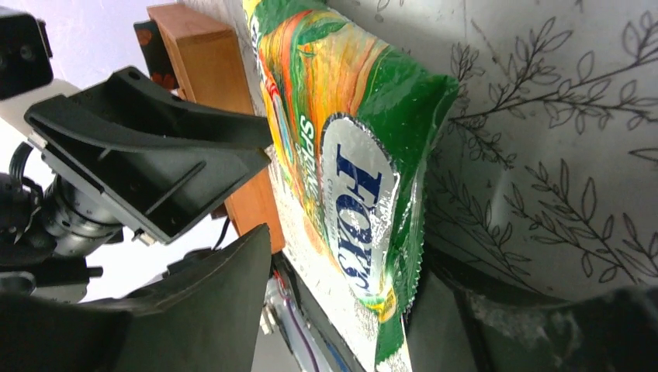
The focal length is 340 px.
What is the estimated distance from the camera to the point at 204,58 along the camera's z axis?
0.913 feet

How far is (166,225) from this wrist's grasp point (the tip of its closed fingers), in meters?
0.112

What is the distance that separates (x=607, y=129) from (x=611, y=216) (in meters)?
0.019

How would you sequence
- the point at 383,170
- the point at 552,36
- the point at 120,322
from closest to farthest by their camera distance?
the point at 120,322, the point at 552,36, the point at 383,170

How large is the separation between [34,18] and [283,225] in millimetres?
270

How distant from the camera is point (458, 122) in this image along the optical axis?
97 millimetres

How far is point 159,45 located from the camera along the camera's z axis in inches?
15.89

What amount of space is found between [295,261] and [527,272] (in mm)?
334

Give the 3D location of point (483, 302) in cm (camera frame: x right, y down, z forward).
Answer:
(2.9, 2.2, 6.4)

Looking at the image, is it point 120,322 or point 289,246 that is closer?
point 120,322

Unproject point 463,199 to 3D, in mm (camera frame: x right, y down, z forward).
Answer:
(42, 3, 106)

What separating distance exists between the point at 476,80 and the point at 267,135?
0.160 meters

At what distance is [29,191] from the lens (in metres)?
0.233

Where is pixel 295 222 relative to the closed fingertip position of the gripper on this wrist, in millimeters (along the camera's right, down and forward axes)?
(-36, 13, 181)

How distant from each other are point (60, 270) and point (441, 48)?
1.036ft

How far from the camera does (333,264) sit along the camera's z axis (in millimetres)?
267

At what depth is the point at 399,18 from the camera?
104mm

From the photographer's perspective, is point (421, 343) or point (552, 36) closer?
point (552, 36)

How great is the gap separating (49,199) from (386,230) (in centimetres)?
24.5

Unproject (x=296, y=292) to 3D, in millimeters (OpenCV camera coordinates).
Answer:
(-49, 142, 462)

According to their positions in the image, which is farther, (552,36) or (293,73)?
(293,73)

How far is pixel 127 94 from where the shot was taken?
0.724 ft

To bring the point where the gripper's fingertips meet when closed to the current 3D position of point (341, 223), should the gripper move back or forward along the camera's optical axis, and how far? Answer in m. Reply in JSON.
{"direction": "back", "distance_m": 0.019}

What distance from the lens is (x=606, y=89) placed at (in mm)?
62

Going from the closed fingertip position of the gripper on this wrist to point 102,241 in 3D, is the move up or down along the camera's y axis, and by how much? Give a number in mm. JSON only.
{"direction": "down", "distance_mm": 21}

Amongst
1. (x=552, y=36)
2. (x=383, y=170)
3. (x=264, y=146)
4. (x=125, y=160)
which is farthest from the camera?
(x=264, y=146)

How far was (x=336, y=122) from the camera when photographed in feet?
0.335
